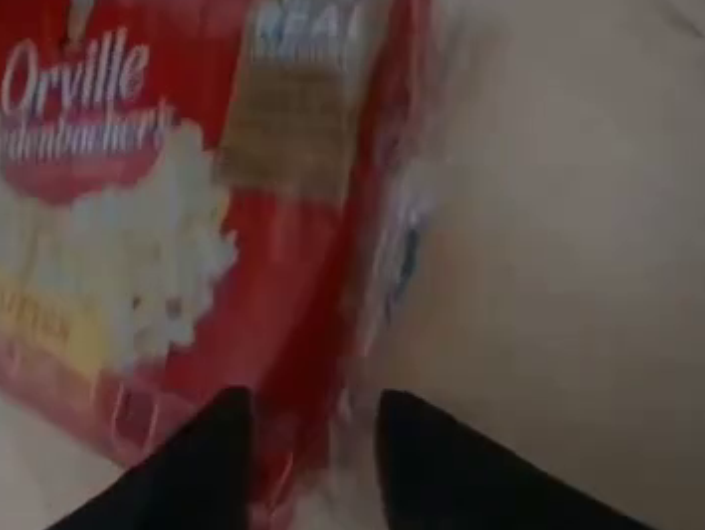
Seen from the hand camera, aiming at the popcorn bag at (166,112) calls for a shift up.
